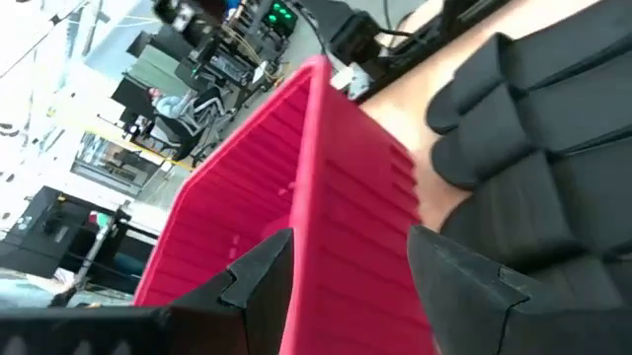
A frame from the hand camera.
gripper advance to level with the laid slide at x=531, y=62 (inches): 11.5
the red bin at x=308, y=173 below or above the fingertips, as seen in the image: above
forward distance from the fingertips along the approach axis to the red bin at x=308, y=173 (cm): 17.6
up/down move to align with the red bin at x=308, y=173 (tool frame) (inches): 1.4 down
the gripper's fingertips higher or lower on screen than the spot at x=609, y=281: higher
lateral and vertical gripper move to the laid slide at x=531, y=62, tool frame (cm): 23.4 right, 6.0 up
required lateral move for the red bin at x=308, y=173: left
